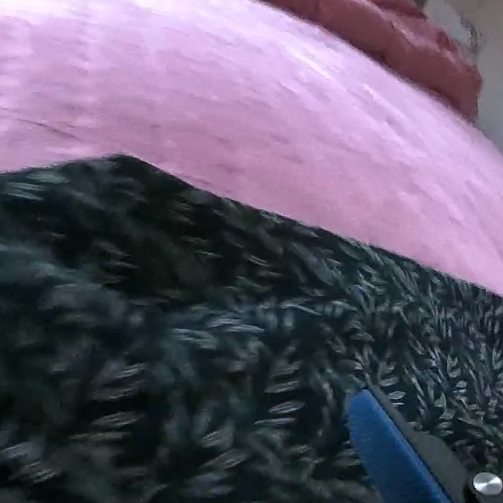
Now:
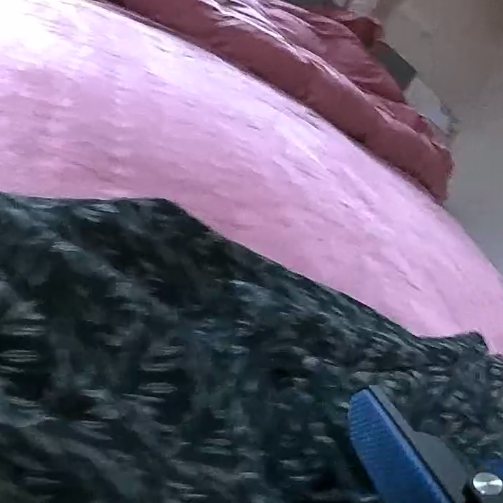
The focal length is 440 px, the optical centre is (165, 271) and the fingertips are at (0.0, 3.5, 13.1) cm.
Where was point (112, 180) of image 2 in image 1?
[70, 134]
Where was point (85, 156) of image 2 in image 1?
[38, 112]
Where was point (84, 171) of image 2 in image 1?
[34, 130]
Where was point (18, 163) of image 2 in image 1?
out of view
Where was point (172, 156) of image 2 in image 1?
[152, 96]
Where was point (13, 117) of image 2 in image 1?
out of view
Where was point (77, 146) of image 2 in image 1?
[29, 100]
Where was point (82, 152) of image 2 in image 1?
[35, 107]
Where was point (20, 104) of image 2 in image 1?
out of view
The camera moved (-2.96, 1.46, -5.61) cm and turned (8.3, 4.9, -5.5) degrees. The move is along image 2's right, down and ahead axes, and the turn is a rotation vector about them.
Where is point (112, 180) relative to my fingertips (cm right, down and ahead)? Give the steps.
Match in image 1: (70, 134)
Lens distortion: small
Corrected for the turn = (70, 134) rotated by (-8.3, -4.9, 5.5) degrees = (44, 189)
Parallax in x = 44 - 112 = -68 px
Pixels from centre = 44 - 165 = -121 px
Depth = (focal length × move right - pixels from centre × move ahead) / parallax = (440 × (-2.96) - (-121) × (-5.61)) / (-68) = (-1302.4 - 678.81) / (-68) = -1981.21 / (-68) = 29.1 cm
Right of the camera ≈ -3.5 cm
Down from the camera ≈ -6.2 cm
From the fingertips = (right, down, depth) - fingertips = (-3.5, -6.2, 29.1) - (0.0, 3.5, 13.1) = (-3.5, -9.7, 16.0) cm
Between the fingers? no
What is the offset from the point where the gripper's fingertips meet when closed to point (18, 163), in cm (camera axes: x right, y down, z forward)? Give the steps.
Match in image 1: out of view, so can't triangulate
Depth by eye ≈ 24.6 cm
Right of the camera ≈ -8.8 cm
Down from the camera ≈ -6.5 cm
From the fingertips = (right, down, depth) - fingertips = (-8.8, -6.5, 24.6) - (0.0, 3.5, 13.1) = (-8.8, -10.0, 11.5) cm
Between the fingers? no
